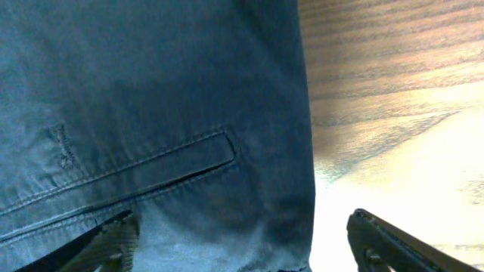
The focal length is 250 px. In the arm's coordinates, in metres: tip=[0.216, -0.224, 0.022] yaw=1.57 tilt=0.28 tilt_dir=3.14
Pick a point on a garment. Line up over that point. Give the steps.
Garment: pixel (155, 123)
Spot straight below the gripper: (242, 196)
Gap right in the image ≈ -0.042 m
Gap up in the image ≈ 0.035 m
Image right, in the arm's axes = (cos(yaw), sin(yaw)) = (cos(1.57), sin(1.57)) = (0.001, 1.000)
Image up, in the arm's axes = (-sin(yaw), cos(yaw)) = (-1.000, 0.001)
Move = gap right × image right + gap up × image up = -0.042 × (0.001, 1.000) + 0.035 × (-1.000, 0.001) = (-0.035, -0.042) m
Target = tip + move = (0.216, -0.224) + (-0.035, -0.042) = (0.181, -0.266) m
Length of the move = √((-0.035)² + (-0.042)²) = 0.055 m
Lined up before the move (within 0.02 m)? 0.055 ≥ 0.02, so no
